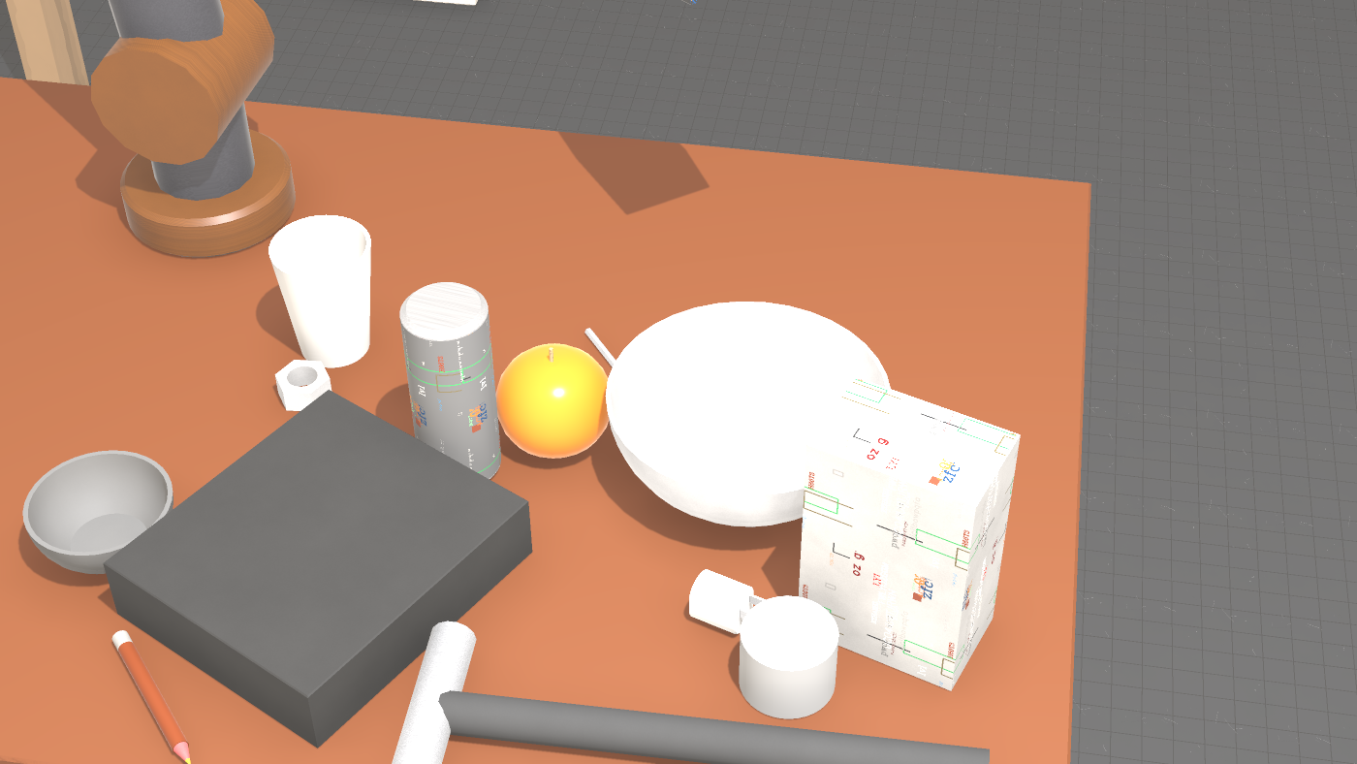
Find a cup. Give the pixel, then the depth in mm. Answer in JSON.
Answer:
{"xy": [330, 299], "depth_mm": 1329}

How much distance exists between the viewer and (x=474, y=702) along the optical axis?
113.3cm

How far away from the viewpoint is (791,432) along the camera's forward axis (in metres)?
1.321

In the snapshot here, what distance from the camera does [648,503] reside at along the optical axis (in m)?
1.282

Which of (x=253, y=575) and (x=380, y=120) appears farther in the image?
(x=380, y=120)

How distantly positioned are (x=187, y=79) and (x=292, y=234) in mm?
128

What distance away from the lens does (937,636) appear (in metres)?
1.145

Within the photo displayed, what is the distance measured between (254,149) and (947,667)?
2.206 ft

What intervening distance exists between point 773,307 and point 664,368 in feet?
0.265

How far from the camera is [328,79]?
114.46 inches

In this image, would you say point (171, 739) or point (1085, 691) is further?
point (1085, 691)

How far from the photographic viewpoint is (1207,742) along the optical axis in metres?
2.030

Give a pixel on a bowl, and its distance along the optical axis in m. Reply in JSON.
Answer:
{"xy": [95, 507], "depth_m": 1.270}

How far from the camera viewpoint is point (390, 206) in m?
1.511

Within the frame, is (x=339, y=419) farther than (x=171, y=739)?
Yes

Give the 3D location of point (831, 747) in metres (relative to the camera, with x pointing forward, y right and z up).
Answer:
(1.110, 0.083, -0.199)

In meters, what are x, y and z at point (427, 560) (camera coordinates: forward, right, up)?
(1.184, -0.146, -0.104)

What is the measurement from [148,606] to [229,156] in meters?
0.397

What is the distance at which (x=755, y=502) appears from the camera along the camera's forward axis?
1.196 metres
